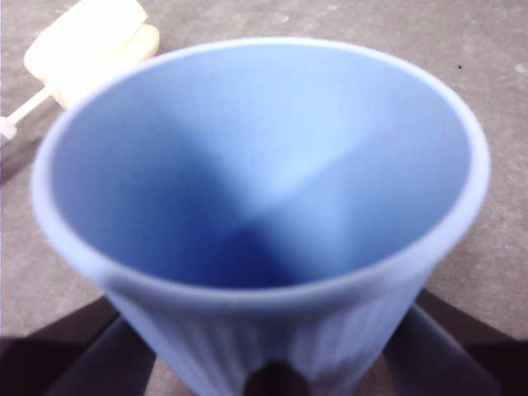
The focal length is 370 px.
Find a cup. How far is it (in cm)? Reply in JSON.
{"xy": [264, 165], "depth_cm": 11.3}
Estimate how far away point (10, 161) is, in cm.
21.5
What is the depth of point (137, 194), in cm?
9.3
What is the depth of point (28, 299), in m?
0.164
